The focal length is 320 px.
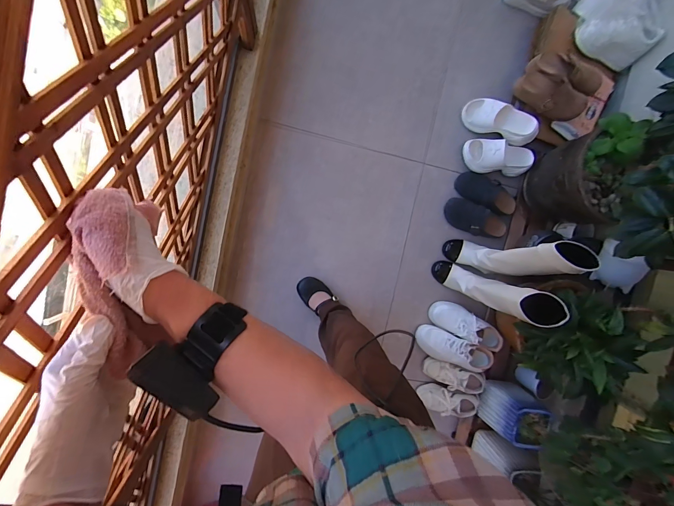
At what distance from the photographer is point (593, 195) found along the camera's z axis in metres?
0.913

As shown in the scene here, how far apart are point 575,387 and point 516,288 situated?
0.356 metres

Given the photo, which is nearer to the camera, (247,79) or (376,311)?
(247,79)

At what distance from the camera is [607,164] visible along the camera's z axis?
937 millimetres

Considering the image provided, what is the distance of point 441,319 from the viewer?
3.866ft

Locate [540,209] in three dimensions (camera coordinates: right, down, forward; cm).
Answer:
(71.6, -15.5, 111.8)

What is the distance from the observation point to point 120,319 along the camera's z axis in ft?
0.957

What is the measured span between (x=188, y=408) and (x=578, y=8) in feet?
5.126

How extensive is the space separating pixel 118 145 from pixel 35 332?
0.663 ft

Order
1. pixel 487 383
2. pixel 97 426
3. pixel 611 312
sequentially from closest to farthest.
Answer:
pixel 97 426 < pixel 611 312 < pixel 487 383

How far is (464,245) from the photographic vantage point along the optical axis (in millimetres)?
1174

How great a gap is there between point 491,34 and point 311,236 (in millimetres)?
968

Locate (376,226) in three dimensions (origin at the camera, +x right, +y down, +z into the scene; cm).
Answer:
(14.1, -9.8, 114.7)

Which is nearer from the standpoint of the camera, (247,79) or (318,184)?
(247,79)

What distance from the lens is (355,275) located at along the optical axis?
1.163m

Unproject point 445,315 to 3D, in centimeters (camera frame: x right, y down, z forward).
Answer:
(40.3, 23.1, 117.5)

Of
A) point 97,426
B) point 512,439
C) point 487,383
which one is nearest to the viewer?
point 97,426

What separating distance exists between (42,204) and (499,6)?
55.50 inches

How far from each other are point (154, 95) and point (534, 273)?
3.370ft

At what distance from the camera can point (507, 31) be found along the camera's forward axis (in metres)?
1.122

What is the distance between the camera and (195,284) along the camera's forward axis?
0.293m

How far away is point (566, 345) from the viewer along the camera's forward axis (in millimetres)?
858

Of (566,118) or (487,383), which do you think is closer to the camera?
(566,118)
